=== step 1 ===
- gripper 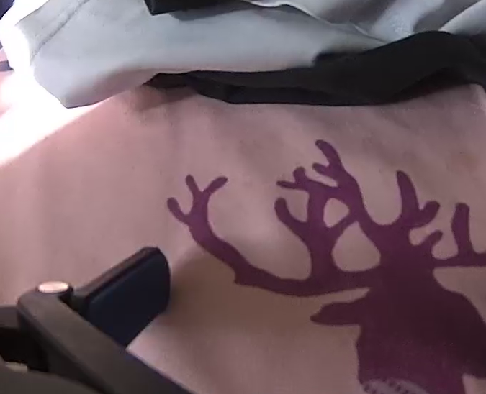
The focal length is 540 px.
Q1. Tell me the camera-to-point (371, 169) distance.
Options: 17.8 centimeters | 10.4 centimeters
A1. 17.8 centimeters

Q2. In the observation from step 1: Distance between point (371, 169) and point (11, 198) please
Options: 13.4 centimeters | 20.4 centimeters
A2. 13.4 centimeters

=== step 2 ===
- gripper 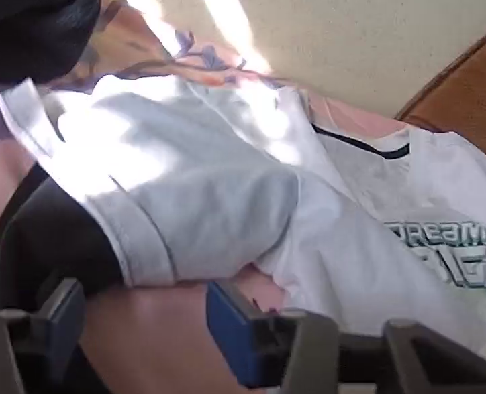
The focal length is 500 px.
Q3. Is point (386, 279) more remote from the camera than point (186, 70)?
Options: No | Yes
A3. No

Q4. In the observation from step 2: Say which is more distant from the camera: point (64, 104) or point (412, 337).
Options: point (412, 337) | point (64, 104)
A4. point (64, 104)

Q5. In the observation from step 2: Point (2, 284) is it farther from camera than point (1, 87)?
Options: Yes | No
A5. No

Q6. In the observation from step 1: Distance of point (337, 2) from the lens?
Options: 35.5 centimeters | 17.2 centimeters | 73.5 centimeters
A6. 17.2 centimeters

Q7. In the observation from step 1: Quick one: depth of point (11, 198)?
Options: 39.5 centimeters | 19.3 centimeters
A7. 19.3 centimeters

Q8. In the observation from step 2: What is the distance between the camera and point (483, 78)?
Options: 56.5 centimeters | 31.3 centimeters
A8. 56.5 centimeters

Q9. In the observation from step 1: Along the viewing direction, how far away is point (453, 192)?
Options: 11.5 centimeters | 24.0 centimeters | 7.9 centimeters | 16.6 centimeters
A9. 16.6 centimeters

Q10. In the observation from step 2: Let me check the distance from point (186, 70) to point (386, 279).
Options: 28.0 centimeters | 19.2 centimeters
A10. 28.0 centimeters

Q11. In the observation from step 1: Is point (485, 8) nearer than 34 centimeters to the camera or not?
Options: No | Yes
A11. Yes

